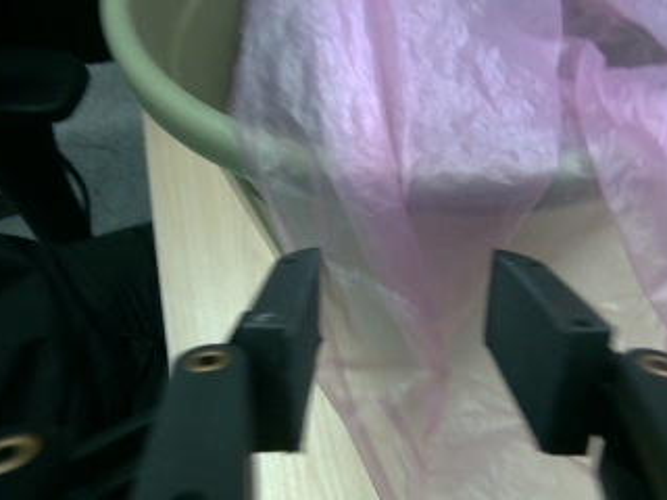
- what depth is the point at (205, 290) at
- 31.2 centimetres.
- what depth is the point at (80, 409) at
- 34.9 centimetres.
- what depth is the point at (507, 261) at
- 9.2 centimetres.
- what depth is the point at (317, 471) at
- 24.5 centimetres.
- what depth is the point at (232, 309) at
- 30.2 centimetres.
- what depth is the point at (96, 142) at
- 136.8 centimetres.
